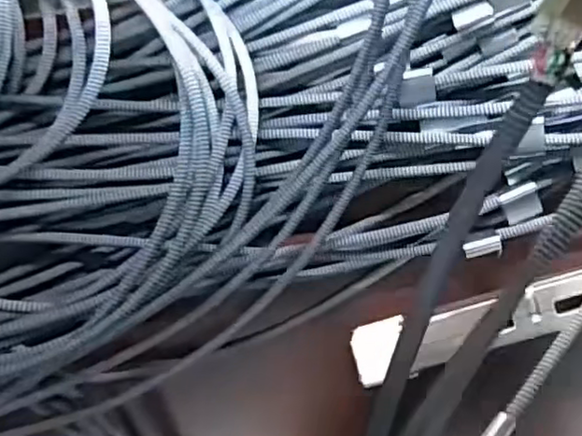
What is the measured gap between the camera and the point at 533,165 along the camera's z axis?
238 mm

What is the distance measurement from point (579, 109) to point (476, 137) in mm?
41

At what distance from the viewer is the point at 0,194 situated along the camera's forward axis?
262 millimetres

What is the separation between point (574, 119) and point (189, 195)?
14.5 centimetres

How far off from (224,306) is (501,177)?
116 millimetres

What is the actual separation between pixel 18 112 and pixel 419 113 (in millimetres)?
153

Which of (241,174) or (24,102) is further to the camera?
(24,102)

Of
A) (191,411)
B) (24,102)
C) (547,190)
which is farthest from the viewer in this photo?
(191,411)

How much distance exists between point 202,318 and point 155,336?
0.056 feet

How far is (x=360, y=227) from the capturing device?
260 millimetres

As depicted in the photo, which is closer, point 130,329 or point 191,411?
point 130,329

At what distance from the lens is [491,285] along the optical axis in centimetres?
25.3

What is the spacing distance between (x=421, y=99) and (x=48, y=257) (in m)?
0.158

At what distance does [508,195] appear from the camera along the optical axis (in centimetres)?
23.7

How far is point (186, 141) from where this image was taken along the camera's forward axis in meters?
0.230

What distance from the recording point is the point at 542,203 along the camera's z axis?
23.7 centimetres

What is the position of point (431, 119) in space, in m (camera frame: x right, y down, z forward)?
(0.053, -0.038, 0.241)

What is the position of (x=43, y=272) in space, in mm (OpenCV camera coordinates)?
(-92, 20, 277)

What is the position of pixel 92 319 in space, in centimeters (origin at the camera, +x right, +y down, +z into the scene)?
(-6.1, 3.2, 22.9)

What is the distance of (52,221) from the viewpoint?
278 millimetres

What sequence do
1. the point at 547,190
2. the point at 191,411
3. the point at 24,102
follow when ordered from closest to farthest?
the point at 547,190 < the point at 24,102 < the point at 191,411

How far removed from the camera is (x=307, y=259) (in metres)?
0.249

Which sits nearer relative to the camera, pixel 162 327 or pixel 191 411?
pixel 162 327
